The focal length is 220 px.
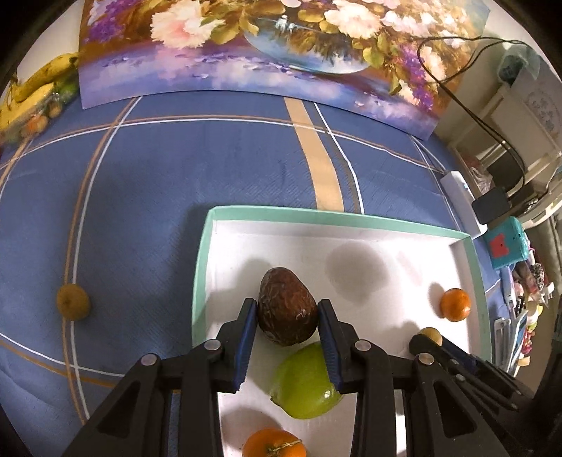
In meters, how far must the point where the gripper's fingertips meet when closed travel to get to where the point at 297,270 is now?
0.026

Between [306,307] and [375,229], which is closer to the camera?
[306,307]

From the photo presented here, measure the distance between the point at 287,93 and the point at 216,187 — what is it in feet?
0.597

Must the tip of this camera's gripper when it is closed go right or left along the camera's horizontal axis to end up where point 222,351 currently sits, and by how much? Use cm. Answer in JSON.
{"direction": "left", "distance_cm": 2.3}

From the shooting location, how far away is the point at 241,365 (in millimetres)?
71

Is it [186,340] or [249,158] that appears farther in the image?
[249,158]

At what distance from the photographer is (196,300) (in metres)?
0.096

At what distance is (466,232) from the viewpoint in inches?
9.91

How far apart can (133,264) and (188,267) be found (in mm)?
39

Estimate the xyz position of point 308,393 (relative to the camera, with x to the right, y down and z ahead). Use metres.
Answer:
(0.012, 0.070, 0.085)

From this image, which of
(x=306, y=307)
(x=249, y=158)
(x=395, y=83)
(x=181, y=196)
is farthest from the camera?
(x=395, y=83)

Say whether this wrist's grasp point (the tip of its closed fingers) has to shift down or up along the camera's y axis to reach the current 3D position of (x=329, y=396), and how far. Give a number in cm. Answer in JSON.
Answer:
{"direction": "down", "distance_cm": 3.8}

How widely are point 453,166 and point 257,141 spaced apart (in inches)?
17.32

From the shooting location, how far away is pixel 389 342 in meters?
0.143

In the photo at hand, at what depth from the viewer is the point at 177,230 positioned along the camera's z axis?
0.132 metres

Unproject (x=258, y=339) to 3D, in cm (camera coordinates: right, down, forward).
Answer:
(-1.6, 5.6, 12.1)

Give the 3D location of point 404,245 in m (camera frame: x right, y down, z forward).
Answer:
(0.115, -0.002, 0.185)

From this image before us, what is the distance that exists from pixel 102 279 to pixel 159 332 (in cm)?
5.5

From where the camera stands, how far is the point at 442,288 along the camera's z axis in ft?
0.601

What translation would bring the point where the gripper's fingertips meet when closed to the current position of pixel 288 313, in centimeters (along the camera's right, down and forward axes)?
(0.2, -0.3, -3.2)

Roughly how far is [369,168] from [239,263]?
17.2cm

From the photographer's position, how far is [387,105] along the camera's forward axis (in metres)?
0.254

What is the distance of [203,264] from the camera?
107 millimetres

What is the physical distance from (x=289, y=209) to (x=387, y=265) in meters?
0.102

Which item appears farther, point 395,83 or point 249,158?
point 395,83

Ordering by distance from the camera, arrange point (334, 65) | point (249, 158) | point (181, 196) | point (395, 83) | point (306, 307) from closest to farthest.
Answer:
1. point (306, 307)
2. point (181, 196)
3. point (249, 158)
4. point (334, 65)
5. point (395, 83)

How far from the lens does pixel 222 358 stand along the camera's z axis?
7.0cm
